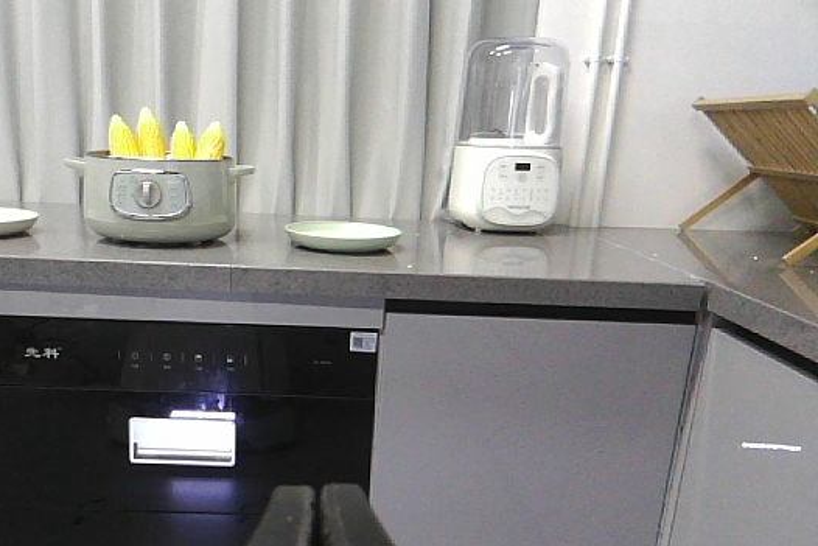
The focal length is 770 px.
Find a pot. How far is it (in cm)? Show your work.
Pixel: (145, 201)
Endpoints: (83, 195), (235, 203)
Size in pixels = √((235 − 83)² + (203 − 195)²) = 152 px
Real size ≈ 25.7 cm
Distance = focal length × real size / size in pixels = 770 × 25.7 / 152 = 130.2 cm
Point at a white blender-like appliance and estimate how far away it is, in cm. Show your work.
Pixel: (509, 154)
Endpoints: (500, 231), (515, 38)
Size in pixels = √((515 − 500)² + (231 − 38)²) = 194 px
Real size ≈ 36.8 cm
Distance = focal length × real size / size in pixels = 770 × 36.8 / 194 = 146.1 cm
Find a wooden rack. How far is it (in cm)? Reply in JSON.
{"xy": [772, 128], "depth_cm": 140.8}
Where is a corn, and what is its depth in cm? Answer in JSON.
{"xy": [212, 147], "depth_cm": 128.8}
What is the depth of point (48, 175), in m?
1.71
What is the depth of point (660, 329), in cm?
114.5
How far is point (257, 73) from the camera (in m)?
1.65
